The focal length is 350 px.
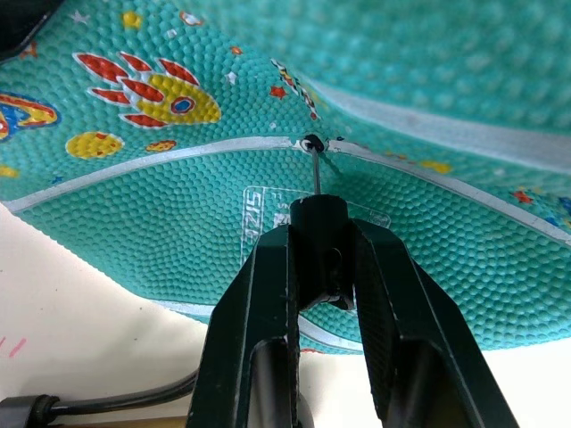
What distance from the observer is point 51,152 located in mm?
92

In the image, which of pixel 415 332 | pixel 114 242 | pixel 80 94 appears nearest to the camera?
pixel 415 332

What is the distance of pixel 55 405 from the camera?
8.34 inches

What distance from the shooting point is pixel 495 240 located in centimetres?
9.8

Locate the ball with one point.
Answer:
(418, 98)

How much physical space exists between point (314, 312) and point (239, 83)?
7.3 cm

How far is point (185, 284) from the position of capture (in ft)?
0.388

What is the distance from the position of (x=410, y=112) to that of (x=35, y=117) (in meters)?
0.085

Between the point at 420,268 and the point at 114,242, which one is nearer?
the point at 420,268

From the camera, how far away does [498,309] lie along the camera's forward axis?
0.096m

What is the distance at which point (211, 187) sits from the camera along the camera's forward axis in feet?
0.379

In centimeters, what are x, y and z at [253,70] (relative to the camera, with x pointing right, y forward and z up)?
(-0.9, 9.7, 3.9)

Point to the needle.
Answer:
(315, 170)

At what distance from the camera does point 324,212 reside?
0.092m

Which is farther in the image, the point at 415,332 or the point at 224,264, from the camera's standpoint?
the point at 224,264

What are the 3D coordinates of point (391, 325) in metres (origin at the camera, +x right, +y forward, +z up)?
(0.019, 0.062, -0.020)

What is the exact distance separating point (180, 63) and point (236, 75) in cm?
1.6

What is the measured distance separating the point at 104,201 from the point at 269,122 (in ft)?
0.186

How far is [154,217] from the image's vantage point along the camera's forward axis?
0.113 m
